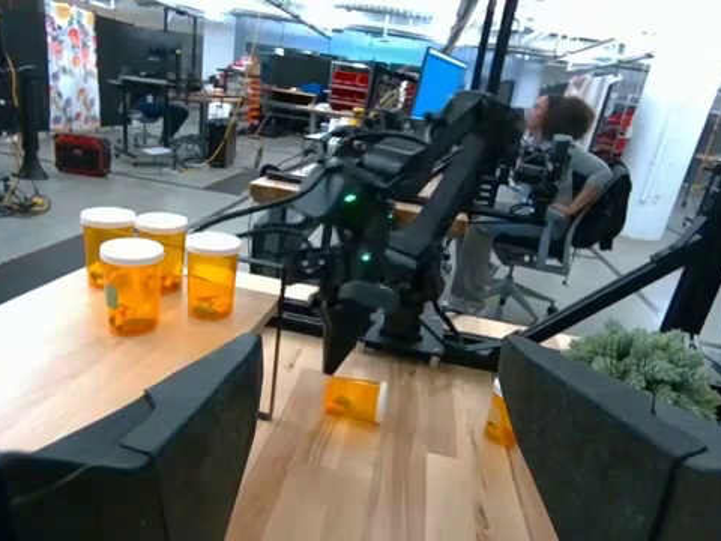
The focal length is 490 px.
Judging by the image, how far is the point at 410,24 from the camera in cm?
481.3

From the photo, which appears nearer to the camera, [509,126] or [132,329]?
[132,329]

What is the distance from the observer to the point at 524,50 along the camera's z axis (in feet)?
15.20

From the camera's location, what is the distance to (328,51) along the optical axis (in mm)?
4931

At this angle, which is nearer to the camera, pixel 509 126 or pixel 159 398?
pixel 159 398

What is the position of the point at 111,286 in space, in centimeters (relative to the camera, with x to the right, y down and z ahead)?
(-18.7, 1.2, 35.9)

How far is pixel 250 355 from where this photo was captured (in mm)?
93

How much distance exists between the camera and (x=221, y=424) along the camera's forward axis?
3.07 inches

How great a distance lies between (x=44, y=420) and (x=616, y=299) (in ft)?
2.10

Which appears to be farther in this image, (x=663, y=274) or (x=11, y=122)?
(x=11, y=122)

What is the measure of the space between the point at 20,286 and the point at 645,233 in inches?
192.19

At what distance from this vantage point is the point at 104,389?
31.0cm

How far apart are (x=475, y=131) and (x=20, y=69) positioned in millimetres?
4294

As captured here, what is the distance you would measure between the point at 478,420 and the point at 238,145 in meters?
5.18

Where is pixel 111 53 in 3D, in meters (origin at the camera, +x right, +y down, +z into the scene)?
(-2.568, -2.242, 4.927)

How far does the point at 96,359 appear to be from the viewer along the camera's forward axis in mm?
337

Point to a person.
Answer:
[589,173]

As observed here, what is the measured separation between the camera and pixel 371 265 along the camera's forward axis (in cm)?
52.3
